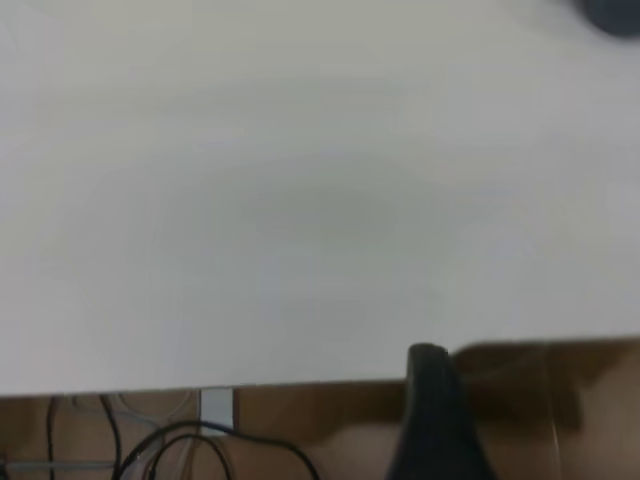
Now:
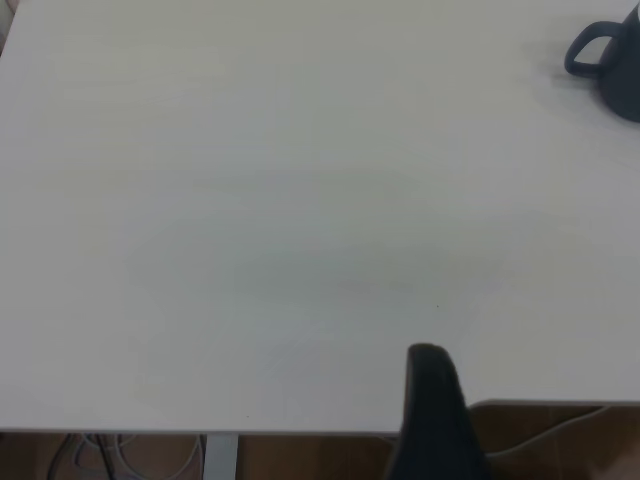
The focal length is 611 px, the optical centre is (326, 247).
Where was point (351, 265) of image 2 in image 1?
[331, 211]
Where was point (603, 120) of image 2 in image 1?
[589, 39]
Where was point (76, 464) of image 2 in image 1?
[73, 406]
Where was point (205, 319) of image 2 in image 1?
[184, 275]
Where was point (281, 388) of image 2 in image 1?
[267, 341]
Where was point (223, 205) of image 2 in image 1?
[193, 153]
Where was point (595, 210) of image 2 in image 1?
[581, 138]
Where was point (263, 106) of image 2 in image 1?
[228, 41]
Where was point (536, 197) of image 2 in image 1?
[520, 127]
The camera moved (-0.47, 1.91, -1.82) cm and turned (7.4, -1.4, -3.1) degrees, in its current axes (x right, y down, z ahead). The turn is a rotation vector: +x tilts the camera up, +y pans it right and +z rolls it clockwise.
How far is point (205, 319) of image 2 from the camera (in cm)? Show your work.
Same point in image 1: (184, 275)
Lens distortion: small
Corrected for the turn = (184, 275) rotated by (-7.4, 1.4, 3.1) degrees = (194, 347)
Parallax in y = 347 − 319 = 28 px
Pixels from centre = 347 − 247 = 100 px
Depth = (focal length × move down − pixels from centre × move ahead) ÷ parallax = (611 × 1.91 − 100 × (-1.82)) ÷ 28 = (1167.01 − (-182)) ÷ 28 = 1349.01 ÷ 28 = 48.2 cm
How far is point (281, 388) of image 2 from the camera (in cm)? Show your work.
Same point in image 1: (267, 341)
Lens distortion: small
Corrected for the turn = (267, 341) rotated by (-7.4, 1.4, 3.1) degrees = (273, 420)
Parallax in y = 420 − 388 = 32 px
Pixels from centre = 420 − 247 = 173 px
Depth = (focal length × move down − pixels from centre × move ahead) ÷ parallax = (611 × 1.91 − 173 × (-1.82)) ÷ 32 = (1167.01 − (-314.86)) ÷ 32 = 1481.87 ÷ 32 = 46.3 cm
